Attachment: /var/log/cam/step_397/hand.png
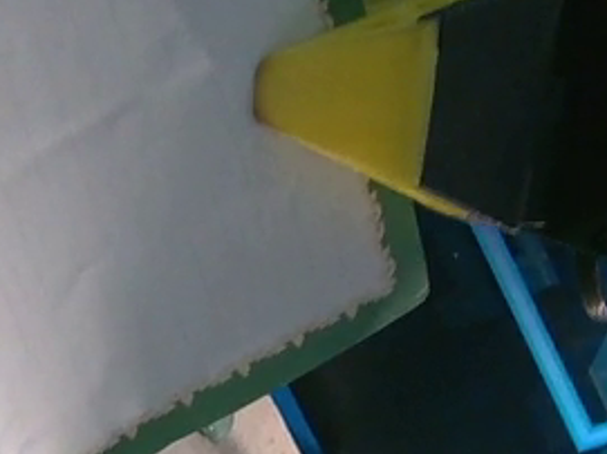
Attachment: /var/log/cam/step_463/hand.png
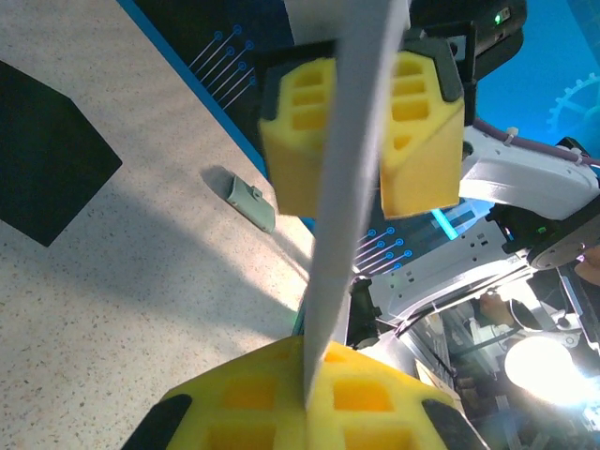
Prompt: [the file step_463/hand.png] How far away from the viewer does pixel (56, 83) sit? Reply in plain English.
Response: I'd estimate 46.8 centimetres.

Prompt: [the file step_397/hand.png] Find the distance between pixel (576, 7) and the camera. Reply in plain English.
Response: I'd say 21.8 centimetres.

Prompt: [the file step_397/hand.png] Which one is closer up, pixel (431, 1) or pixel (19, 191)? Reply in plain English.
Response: Looks like pixel (19, 191).

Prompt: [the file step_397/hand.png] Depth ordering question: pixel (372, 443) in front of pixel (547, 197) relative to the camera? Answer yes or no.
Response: no

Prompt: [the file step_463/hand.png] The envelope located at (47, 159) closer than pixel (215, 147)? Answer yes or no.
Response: yes

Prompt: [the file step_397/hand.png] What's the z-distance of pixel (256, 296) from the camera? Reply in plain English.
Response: The depth is 21.1 centimetres.

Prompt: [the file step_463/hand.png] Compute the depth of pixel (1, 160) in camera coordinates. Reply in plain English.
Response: Close to 36.4 centimetres.

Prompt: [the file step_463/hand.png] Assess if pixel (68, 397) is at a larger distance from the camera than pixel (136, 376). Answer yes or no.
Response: no

